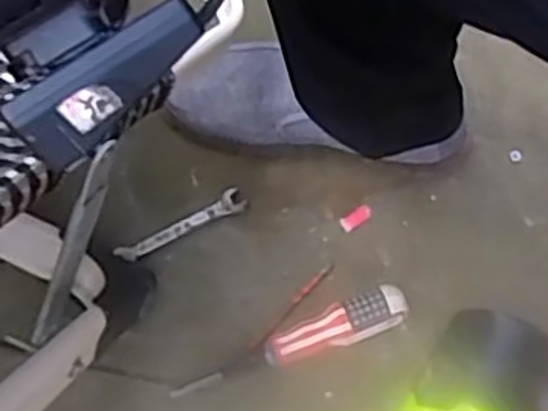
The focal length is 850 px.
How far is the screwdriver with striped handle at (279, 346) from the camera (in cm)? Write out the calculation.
Opposite edges: (172, 391), (407, 300)
True size across the line of sight ~ 19.6 cm
Size in pixels = sqrt((407 - 172)**2 + (391 - 300)**2) = 252 px
Depth = focal length * true size / size in pixels = 850 * 19.6 / 252 = 66.1 cm
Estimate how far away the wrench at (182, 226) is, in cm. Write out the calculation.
Opposite edges: (123, 260), (243, 196)
True size across the line of sight ~ 11.2 cm
Size in pixels = sqrt((243 - 123)**2 + (260 - 196)**2) = 136 px
Depth = focal length * true size / size in pixels = 850 * 11.2 / 136 = 70.0 cm
